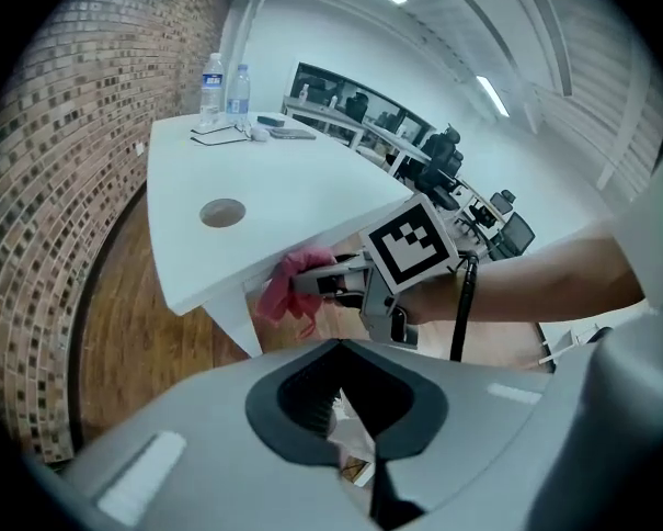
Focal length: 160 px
<question>Depth reading at the cloth at [283, 292]? Answer in millimeters.</question>
<answer>Roughly 220 millimeters from the viewpoint.</answer>
<question>How far away from the viewer does point [458, 161] sit? Answer in millimeters.</question>
<answer>About 2747 millimeters from the camera.</answer>
<question>what is distance of point [449, 208] to the camera
Answer in millimeters.</question>
<answer>Approximately 1592 millimeters.</answer>
<question>Estimate depth: point [386, 243]. Answer in millimeters.</question>
<answer>Depth: 136 millimeters.</answer>
<question>From where this photo was taken, how far away is point [297, 148]? Answer in millimeters.</question>
<answer>Maybe 395 millimeters.</answer>
<question>Between point [459, 222] and point [248, 216], which is at greater depth?</question>
<answer>Point [459, 222] is deeper.</answer>
